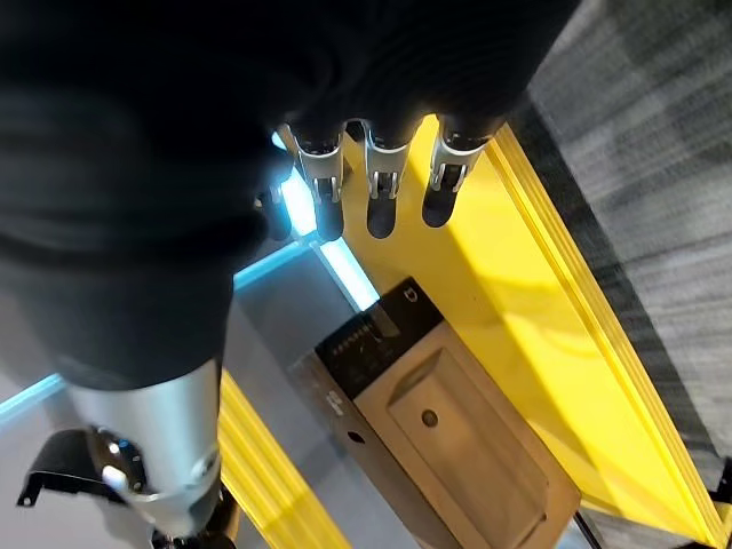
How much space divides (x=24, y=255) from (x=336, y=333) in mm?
610

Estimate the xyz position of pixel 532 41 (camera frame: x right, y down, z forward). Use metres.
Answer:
(0.031, -0.044, 0.061)

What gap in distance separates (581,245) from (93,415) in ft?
2.27

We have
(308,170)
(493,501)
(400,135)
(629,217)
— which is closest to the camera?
(400,135)

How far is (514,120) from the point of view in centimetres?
56.7

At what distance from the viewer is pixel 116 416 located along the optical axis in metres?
0.07

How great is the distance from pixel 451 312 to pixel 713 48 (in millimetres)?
476

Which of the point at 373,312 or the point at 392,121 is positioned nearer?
the point at 392,121

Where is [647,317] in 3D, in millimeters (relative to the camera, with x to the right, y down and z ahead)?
(488, 49, 577)

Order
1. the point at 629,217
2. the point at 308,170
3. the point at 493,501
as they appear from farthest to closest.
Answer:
the point at 493,501, the point at 629,217, the point at 308,170

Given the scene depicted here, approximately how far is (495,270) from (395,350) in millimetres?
255

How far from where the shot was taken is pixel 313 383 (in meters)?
0.69

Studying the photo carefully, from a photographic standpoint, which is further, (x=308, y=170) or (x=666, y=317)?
(x=666, y=317)

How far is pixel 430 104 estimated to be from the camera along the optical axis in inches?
2.92

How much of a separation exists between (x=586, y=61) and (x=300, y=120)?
573 millimetres

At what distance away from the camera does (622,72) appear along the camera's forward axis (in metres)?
0.44

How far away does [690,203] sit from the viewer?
46.3cm

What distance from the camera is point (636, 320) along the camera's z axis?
0.59 meters

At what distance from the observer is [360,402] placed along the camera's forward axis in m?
0.62

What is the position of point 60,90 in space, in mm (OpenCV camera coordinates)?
(-32, -21, 36)

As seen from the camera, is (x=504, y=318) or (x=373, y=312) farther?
(x=373, y=312)

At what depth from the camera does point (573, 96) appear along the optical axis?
49.3 cm

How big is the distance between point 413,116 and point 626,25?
0.55m
